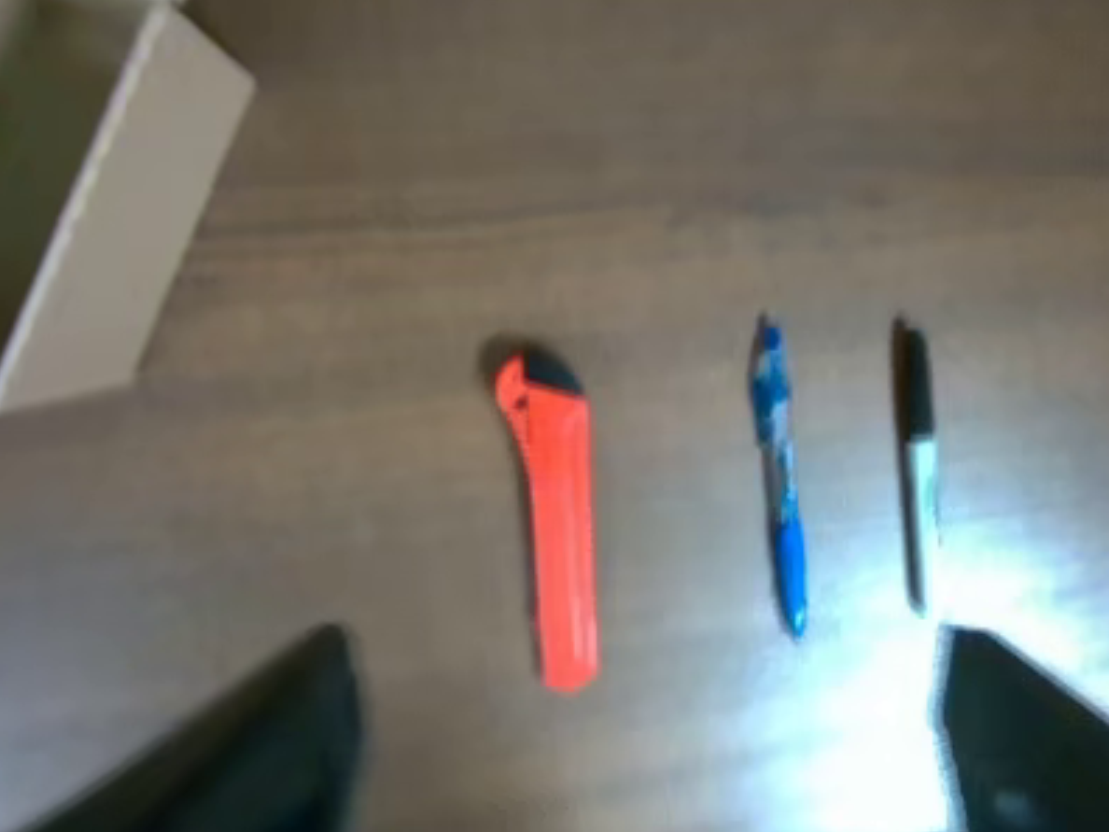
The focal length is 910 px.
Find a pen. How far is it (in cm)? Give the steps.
Pixel: (771, 351)
Edge pixels: (765, 317), (790, 630)
Apparent size = √((790 − 765)² + (630 − 317)²) = 314 px
Actual size ≈ 14.3 cm
Depth = focal length × actual size / apparent size = 910 × 14.3 / 314 = 41.4 cm
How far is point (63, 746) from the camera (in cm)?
37.2
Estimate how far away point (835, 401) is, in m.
0.418
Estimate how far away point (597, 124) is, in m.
0.396
